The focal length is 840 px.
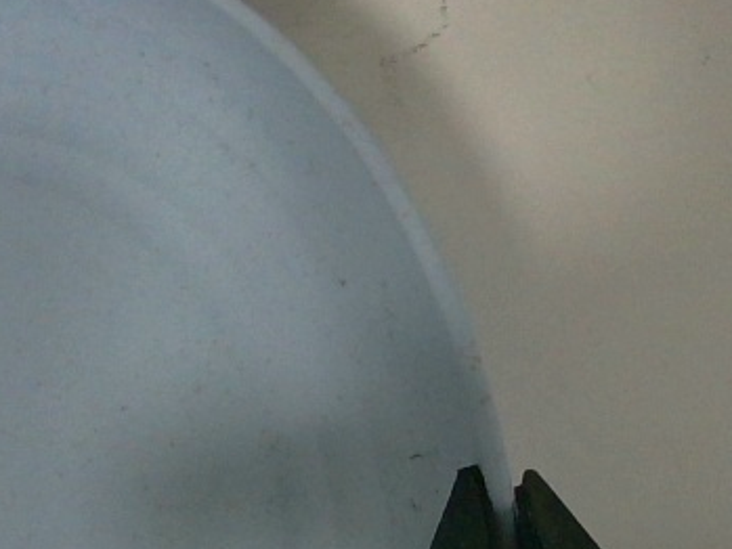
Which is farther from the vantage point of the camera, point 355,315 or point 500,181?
point 500,181

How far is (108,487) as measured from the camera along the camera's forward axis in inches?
5.19

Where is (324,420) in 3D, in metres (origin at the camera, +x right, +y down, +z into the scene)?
(-0.006, 0.022, 0.125)

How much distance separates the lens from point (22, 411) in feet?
0.452

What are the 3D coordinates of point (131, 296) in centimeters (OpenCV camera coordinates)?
(-3.9, 0.4, 13.9)

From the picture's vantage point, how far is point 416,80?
0.149 meters

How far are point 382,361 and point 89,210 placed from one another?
0.197 feet

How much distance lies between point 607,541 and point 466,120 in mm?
73

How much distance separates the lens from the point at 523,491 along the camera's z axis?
0.301ft

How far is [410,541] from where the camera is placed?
115 mm

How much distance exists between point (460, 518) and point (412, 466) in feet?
0.093

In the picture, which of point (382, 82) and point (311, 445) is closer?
point (311, 445)

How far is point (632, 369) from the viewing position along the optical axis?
0.131 meters

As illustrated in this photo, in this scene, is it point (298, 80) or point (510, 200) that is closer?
point (298, 80)

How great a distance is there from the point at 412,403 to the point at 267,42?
0.054 m

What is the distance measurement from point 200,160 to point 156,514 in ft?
0.184

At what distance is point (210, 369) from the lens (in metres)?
0.133

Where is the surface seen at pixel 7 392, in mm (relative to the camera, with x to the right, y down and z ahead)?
(-59, 20, 139)

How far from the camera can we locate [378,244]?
0.116 meters

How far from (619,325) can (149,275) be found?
77mm

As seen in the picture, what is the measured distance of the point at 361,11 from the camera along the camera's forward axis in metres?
0.154
